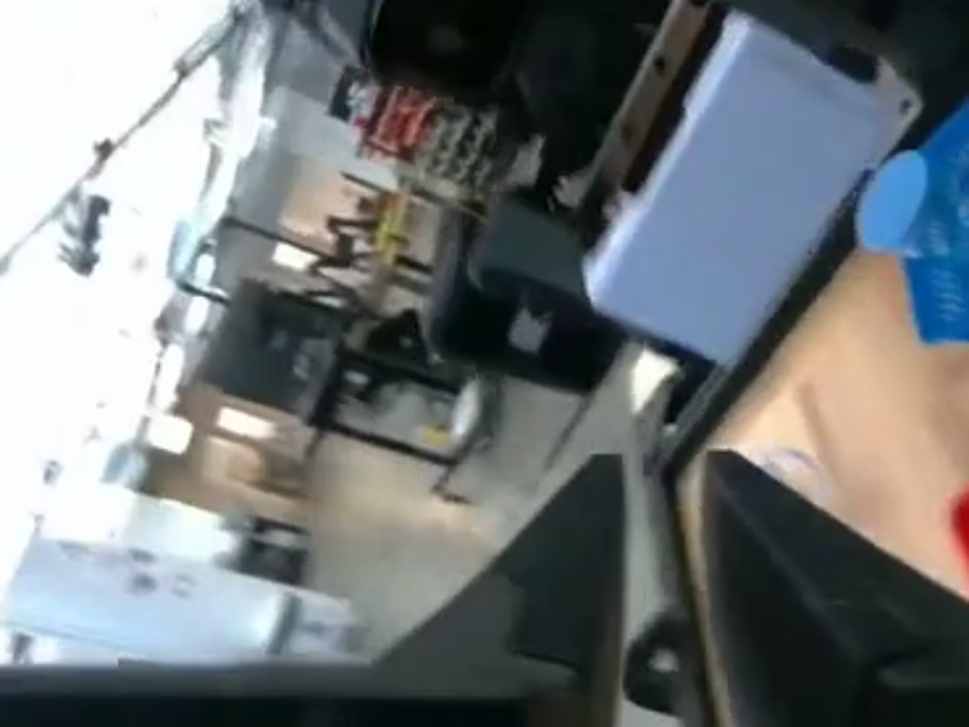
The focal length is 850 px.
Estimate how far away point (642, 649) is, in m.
0.557
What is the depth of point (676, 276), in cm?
16.9
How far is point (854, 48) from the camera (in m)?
0.152
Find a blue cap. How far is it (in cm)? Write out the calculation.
Position in the image: (899, 195)
Opposite edges: (877, 251), (910, 152)
Span in the image = sqrt((910 - 877)^2 + (251 - 152)^2) = 104 px
Real span: about 4.5 cm
Depth = focal length * real span / span in the image = 850 * 4.5 / 104 = 36.8 cm
